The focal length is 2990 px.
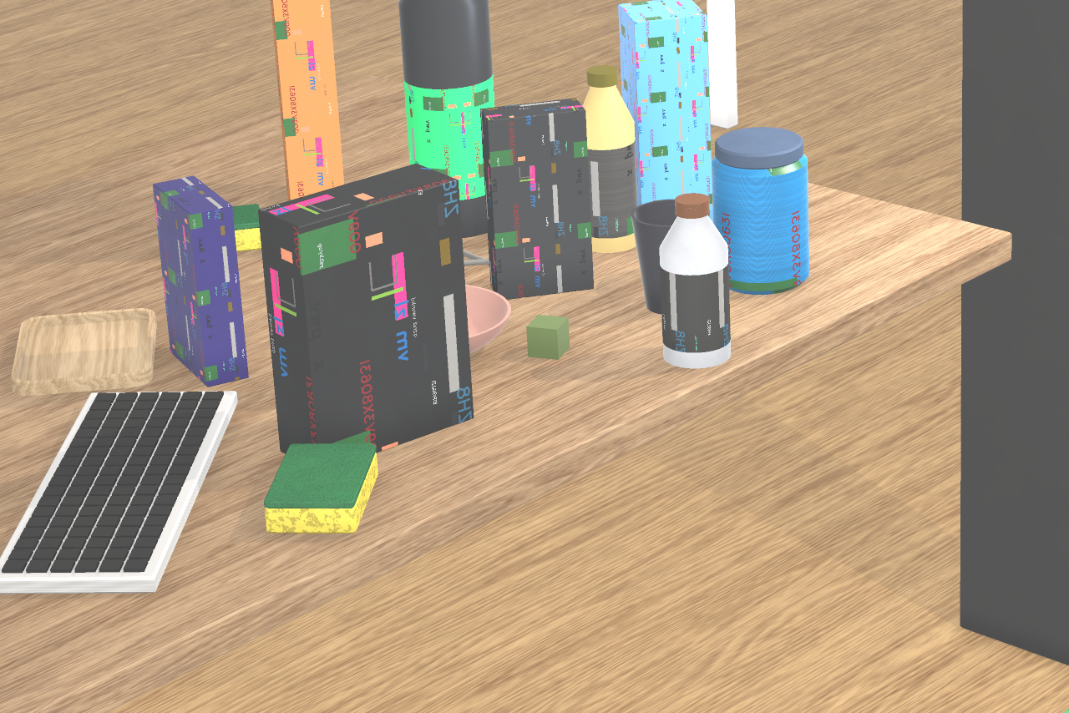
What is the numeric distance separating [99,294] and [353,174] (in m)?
0.388

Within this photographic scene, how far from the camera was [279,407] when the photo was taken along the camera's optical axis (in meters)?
2.489

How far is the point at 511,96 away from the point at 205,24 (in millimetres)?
998

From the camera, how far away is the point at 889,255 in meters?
2.859

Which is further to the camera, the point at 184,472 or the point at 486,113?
the point at 486,113

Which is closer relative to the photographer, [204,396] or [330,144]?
[204,396]

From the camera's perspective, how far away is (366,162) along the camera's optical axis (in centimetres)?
319.2

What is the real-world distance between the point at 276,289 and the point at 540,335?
312mm

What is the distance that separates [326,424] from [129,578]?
0.253m

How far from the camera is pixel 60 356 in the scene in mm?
2722

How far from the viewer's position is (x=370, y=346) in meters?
2.460

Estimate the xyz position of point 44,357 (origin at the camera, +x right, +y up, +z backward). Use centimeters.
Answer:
(-44.6, -0.1, -272.1)

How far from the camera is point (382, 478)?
2.449 metres

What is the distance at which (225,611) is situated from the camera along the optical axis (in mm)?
2245

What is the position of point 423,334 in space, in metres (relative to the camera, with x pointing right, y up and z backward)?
(-0.092, 0.018, -2.492)

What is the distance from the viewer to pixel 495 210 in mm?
2766

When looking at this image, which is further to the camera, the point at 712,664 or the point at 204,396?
the point at 712,664
